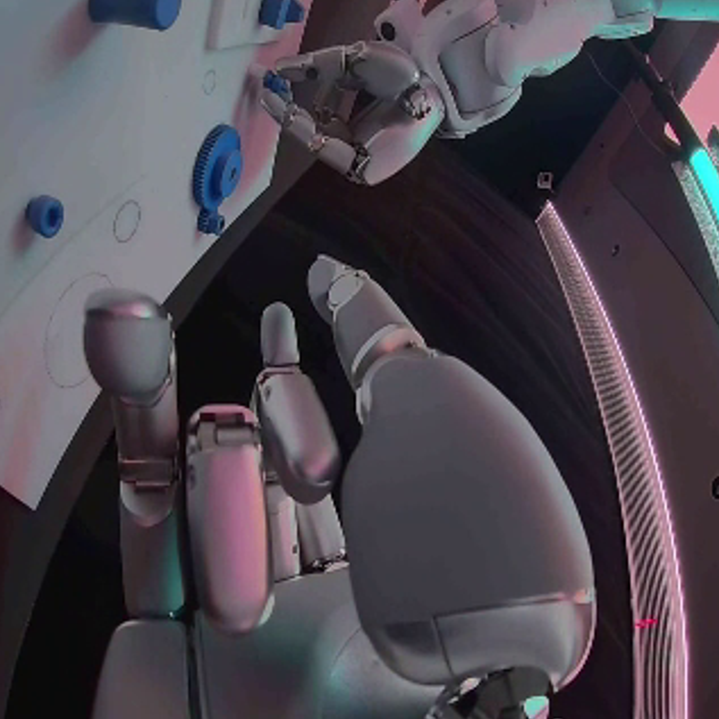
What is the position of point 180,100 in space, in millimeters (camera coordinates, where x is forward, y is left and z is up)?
(151, 114, 137)

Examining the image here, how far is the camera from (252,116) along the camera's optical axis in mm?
256

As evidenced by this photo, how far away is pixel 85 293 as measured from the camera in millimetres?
136

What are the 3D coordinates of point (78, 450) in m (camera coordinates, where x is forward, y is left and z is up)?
(0.173, 0.224, -0.053)

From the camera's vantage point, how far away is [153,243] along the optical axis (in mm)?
190

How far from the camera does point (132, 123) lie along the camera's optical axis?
0.122 m

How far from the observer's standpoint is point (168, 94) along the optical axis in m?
0.139

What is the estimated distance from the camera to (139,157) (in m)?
0.140

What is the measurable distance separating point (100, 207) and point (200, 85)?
0.320 ft

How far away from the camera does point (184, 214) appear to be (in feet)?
0.717

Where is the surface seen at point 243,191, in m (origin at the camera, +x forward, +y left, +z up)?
(0.319, 0.132, 0.158)

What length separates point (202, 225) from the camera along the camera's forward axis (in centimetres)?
24.2

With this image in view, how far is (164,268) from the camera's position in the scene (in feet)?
0.719
